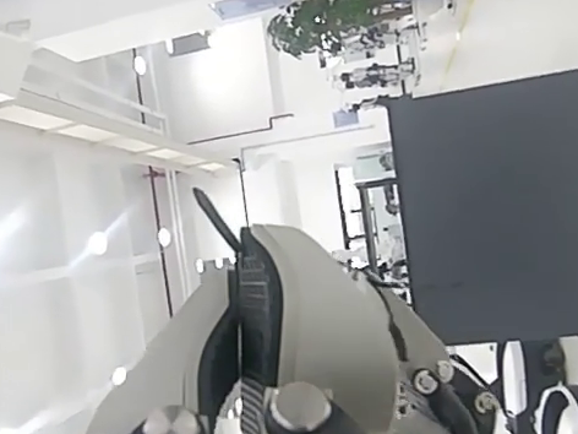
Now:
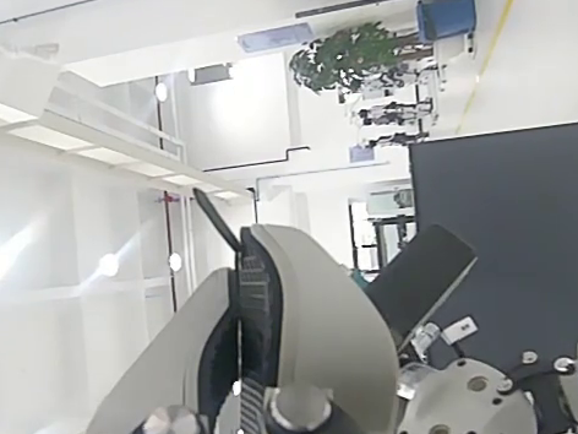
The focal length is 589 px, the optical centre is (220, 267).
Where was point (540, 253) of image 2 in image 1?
[523, 207]
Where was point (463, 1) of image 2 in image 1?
out of view
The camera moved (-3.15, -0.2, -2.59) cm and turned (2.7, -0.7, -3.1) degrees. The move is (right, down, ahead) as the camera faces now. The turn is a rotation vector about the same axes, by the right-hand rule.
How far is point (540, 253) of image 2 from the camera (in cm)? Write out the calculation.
Same point in image 1: (523, 207)
Lens distortion: small
Without the rotation = (523, 207) rotated by (-2.7, 0.7, 3.1) degrees = (533, 251)
Shift in x = 533 - 540 = -7 px, too small to triangulate
Depth ≈ 166.1 cm
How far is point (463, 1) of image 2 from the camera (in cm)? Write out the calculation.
Same point in image 1: out of view, so can't triangulate
Depth ≈ 508.2 cm
